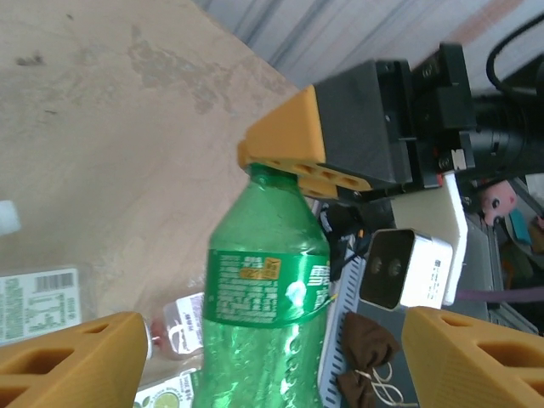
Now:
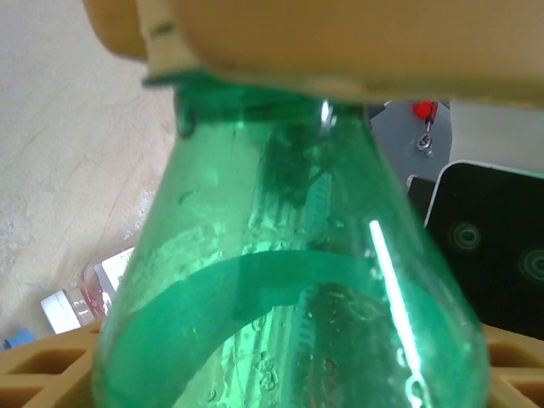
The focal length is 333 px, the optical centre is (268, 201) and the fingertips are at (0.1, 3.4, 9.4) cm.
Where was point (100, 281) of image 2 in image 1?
[166, 319]
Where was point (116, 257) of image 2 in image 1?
[182, 299]
